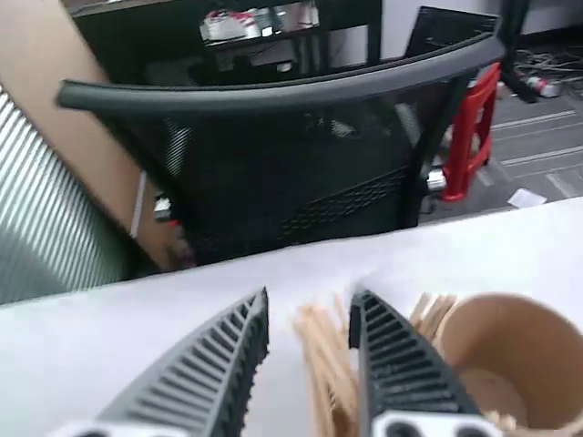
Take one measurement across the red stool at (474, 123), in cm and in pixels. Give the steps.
Physical size ~ 42.6 cm
Endpoints: (458, 199), (485, 74)
Size in pixels = sqrt((485 - 458)**2 + (199 - 74)**2) = 128 px
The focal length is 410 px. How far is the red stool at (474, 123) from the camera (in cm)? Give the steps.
Distance from the camera = focal length * physical size / size in pixels = 410 * 42.6 / 128 = 136.5 cm
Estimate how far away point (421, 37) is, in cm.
138.5
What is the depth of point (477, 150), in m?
1.537
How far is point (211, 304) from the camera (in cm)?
44.5
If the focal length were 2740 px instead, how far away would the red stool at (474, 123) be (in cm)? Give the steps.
Distance from the camera = focal length * physical size / size in pixels = 2740 * 42.6 / 128 = 911.9 cm
